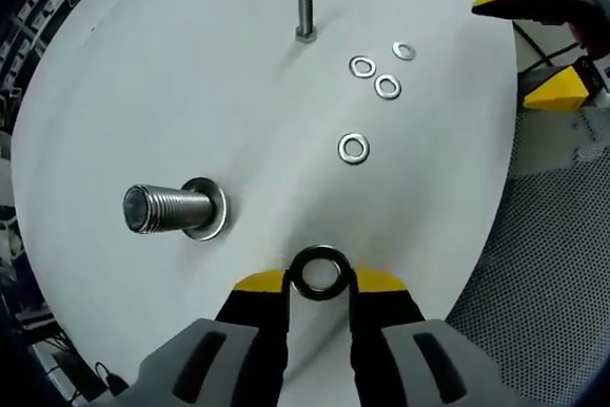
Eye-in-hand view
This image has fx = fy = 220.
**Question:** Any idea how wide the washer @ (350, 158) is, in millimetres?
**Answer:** Maybe 19mm.

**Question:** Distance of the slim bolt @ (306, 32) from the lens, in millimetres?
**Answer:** Roughly 140mm.

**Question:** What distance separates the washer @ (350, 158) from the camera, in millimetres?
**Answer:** That's 134mm.

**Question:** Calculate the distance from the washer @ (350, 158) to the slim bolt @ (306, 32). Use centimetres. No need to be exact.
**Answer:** My estimate is 10cm.

